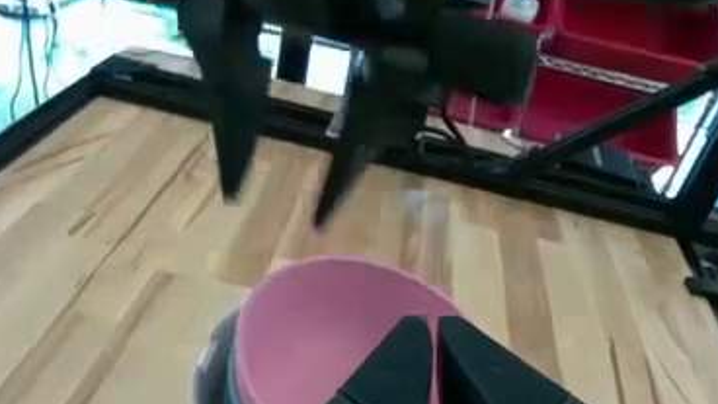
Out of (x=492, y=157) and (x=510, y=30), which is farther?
(x=492, y=157)

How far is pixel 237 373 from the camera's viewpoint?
305mm

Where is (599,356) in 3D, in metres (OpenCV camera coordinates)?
(0.216, 0.139, 0.555)

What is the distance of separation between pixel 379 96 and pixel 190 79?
630mm

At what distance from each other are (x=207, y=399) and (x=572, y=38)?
204.1cm

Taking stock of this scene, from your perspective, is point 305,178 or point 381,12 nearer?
point 381,12

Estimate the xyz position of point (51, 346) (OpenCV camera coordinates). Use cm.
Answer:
(-21.5, 10.1, 43.9)

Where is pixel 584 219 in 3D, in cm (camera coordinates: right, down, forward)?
(27.5, 2.2, 76.6)

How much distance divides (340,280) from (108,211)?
0.986 feet

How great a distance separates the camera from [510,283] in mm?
620

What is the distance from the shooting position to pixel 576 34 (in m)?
2.097

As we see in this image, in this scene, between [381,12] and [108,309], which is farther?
[108,309]

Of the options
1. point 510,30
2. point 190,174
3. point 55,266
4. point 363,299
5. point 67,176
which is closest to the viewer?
point 510,30

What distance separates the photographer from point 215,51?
271mm

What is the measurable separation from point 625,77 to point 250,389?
2.125m

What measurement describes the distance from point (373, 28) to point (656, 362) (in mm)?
459

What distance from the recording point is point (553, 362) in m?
0.534

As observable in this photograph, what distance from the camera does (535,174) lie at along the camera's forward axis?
0.773 m

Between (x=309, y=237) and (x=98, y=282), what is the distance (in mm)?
196

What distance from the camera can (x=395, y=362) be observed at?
8.3 centimetres

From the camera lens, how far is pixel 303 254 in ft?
1.935

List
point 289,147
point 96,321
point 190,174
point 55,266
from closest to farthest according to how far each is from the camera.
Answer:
point 96,321 < point 55,266 < point 190,174 < point 289,147

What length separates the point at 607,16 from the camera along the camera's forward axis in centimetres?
214.7
